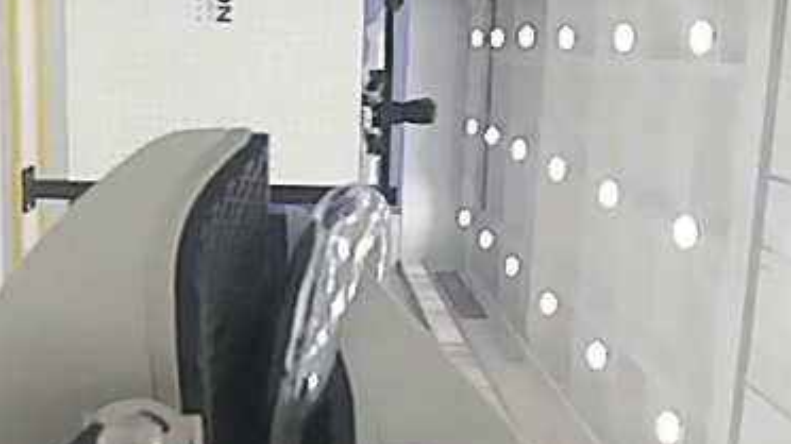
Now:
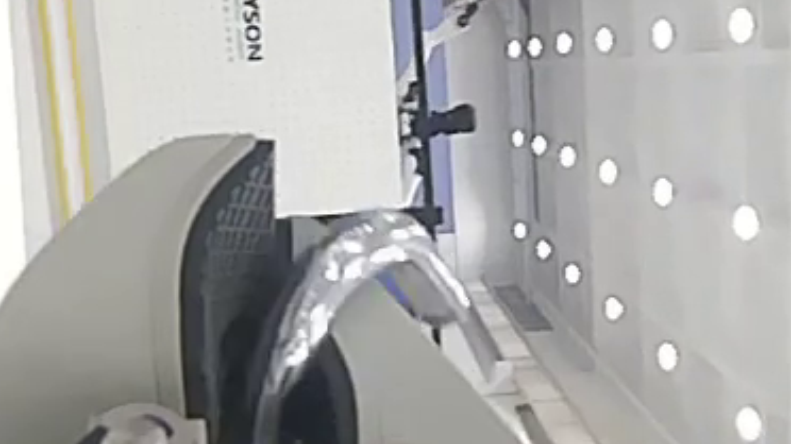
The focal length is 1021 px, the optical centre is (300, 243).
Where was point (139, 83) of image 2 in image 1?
[104, 35]
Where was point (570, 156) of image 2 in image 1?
[521, 149]
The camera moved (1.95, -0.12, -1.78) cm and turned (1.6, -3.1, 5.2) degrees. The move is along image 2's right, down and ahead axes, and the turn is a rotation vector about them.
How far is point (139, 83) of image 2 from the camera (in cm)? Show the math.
Match in image 1: (104, 35)
Lens distortion: small
With the camera's turn undone = (104, 35) rotated by (-1.6, 3.1, -5.2) degrees = (145, 82)
Parallax in x = 145 - 139 = 6 px, too small to triangulate
Depth by eye ~ 335.2 cm
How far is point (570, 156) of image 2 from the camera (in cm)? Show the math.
Match in image 1: (521, 149)
Lens distortion: small
With the camera's turn undone = (521, 149) rotated by (-1.6, 3.1, -5.2) degrees = (571, 154)
Parallax in y = 154 - 156 = -2 px, too small to triangulate
Depth by eye ~ 1137.0 cm
